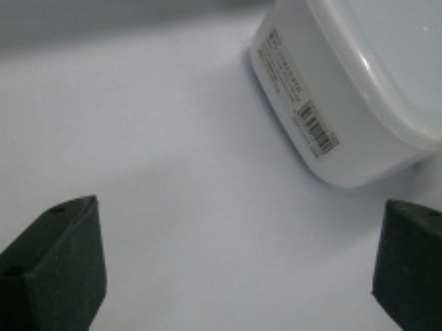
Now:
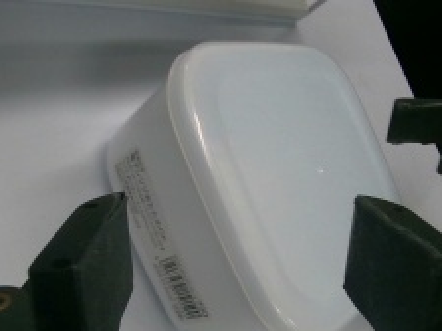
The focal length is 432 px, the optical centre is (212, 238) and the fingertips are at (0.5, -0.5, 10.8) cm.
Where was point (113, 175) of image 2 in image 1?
[256, 60]
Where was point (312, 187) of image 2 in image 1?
[421, 40]
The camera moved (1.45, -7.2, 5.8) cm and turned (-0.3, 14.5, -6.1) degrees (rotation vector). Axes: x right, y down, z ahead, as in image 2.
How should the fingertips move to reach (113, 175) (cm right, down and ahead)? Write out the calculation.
Match in image 1: (256, 60)
Lens distortion: small
Without the rotation = (256, 60) rotated by (0.3, -14.5, 6.1) degrees = (165, 57)
Shift in y = 57 − 175 = -118 px
Pixels from centre = 57 − 238 = -181 px
Depth = (focal length × move down − pixels from centre × move ahead) / shift = (432 × (-7.2) − (-181) × 5.8) / (-118) = (-3110.4 − (-1049.8)) / (-118) = -2060.6 / (-118) = 17.5 cm
Right of the camera = (x − centre x) × depth / focal length = (113 − 212) × 17.5 / 432 = -4.0 cm
Down from the camera = (y − centre y) × depth / focal length = (175 − 238) × 17.5 / 432 = -2.6 cm
Offset = (right, down, depth) − fingertips = (-4.0, -2.6, 17.5) − (0.5, -0.5, 10.8) = (-4.5, -2.1, 6.7) cm
Between the fingers? no
